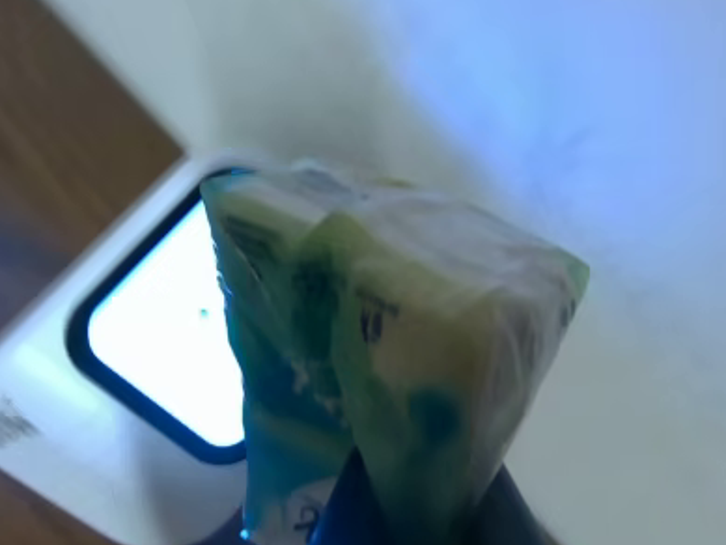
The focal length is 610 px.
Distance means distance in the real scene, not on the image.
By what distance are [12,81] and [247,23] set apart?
10.7 centimetres

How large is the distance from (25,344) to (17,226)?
0.088 meters

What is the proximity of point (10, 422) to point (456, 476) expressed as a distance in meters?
0.168

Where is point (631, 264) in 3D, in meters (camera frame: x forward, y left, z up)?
(0.230, -0.105, 0.003)

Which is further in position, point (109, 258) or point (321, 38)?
point (321, 38)

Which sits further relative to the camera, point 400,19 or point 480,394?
point 400,19

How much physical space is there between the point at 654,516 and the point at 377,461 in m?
0.317

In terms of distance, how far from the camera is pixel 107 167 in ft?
0.914

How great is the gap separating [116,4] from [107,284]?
0.144 metres

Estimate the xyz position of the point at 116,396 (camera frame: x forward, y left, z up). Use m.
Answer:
(0.188, 0.074, -0.037)

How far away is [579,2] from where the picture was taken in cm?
18.1

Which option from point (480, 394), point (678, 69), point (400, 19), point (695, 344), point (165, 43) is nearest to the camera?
point (480, 394)

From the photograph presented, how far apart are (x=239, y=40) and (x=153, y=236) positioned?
0.099 m

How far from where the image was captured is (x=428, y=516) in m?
0.072

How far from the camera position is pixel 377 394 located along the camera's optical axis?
71mm

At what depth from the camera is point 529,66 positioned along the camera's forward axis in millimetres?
200

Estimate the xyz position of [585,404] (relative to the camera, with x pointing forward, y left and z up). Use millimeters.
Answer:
(291, -110, -65)

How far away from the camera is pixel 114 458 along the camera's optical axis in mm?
187

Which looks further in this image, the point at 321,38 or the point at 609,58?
the point at 321,38

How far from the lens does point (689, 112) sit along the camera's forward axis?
7.30 inches

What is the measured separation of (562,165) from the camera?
21.6 cm

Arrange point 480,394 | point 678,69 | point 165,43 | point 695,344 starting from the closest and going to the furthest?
point 480,394 < point 678,69 < point 695,344 < point 165,43

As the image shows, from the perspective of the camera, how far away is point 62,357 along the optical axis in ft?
0.598
